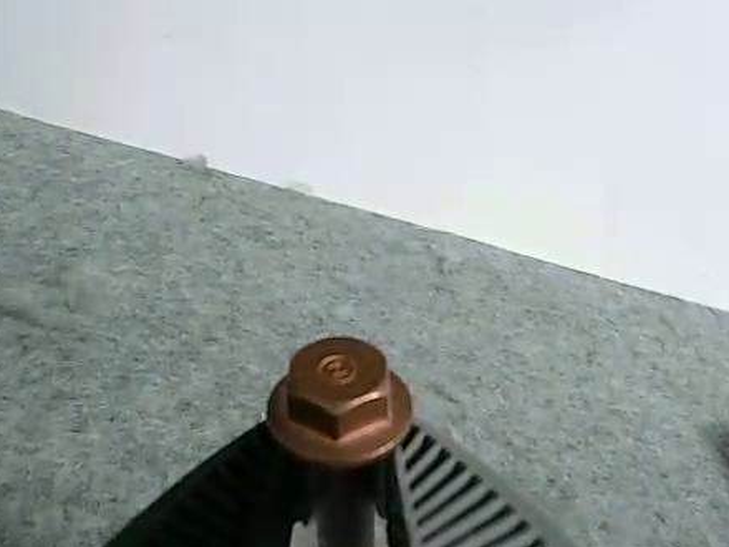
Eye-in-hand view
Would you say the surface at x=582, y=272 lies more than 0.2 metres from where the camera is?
Yes.
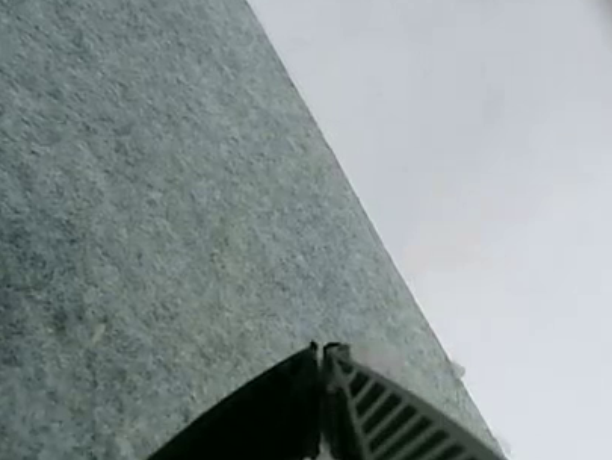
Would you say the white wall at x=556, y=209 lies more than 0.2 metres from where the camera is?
Yes.
